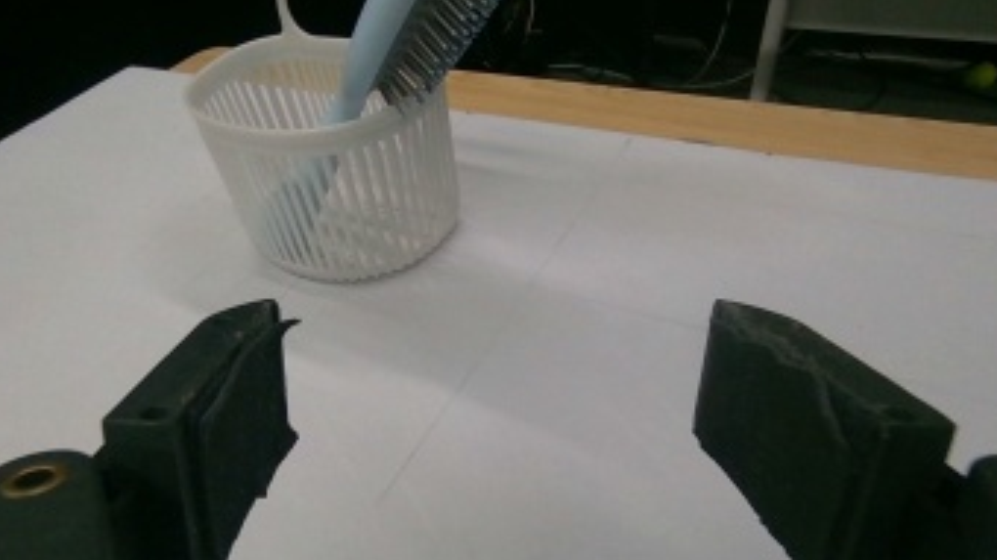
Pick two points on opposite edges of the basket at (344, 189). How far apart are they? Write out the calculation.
Physical size ≈ 15.9 cm
Opposite edges: (219, 59), (439, 244)
Size in pixels = sqrt((439 - 219)^2 + (244 - 59)^2) = 287 px
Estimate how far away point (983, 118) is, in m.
1.548
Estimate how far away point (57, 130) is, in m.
0.552
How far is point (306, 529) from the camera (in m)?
0.241
